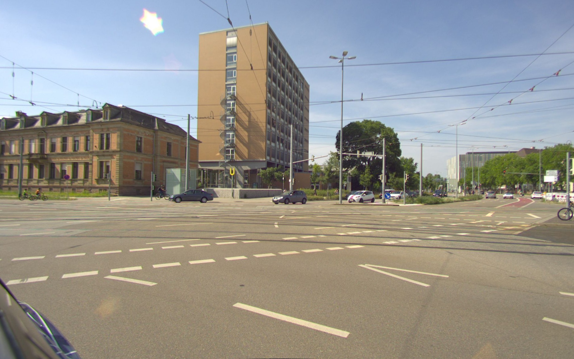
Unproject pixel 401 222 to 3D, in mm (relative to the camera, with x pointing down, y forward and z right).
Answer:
(2042, 14274, 5673)

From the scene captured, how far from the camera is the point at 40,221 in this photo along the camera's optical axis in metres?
13.0

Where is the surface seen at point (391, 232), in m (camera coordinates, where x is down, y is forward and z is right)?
(1.89, 10.82, 3.95)

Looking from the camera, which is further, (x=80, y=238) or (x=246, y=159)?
(x=246, y=159)

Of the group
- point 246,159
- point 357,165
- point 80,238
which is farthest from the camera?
point 357,165

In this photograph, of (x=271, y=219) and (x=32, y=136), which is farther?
(x=32, y=136)

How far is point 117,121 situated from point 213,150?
2827 cm

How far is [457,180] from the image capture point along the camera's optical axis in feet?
152

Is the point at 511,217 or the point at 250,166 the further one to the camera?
the point at 250,166

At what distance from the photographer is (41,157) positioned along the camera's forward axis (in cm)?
4899

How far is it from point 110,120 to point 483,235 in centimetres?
4915

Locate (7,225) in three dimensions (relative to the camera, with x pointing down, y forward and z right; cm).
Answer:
(172, 1139, -1052)

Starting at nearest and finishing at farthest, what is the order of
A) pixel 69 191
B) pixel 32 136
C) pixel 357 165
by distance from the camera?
pixel 69 191 < pixel 32 136 < pixel 357 165

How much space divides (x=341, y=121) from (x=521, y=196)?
208 ft

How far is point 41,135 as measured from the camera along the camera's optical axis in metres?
50.6

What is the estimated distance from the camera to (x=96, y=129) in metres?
45.7

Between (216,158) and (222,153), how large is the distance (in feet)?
12.0

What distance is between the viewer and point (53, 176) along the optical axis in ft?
165

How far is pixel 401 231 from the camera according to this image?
11.1 meters

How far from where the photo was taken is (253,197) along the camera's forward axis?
156 ft

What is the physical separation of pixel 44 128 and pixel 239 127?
117 ft

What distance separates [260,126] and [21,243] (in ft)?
201

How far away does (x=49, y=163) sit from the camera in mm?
49749
